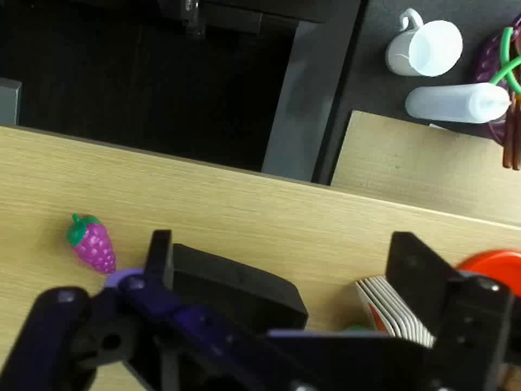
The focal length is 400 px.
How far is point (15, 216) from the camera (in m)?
0.466
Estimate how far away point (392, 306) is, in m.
0.431
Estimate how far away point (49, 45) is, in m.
1.168
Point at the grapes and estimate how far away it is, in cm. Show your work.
Pixel: (95, 246)
Edge pixels: (74, 251), (109, 237)
Apparent size = sqrt((109 - 74)^2 + (251 - 237)^2) = 38 px
Actual size: about 4.0 cm
Distance = focal length * actual size / apparent size = 400 * 4.0 / 38 = 42.1 cm
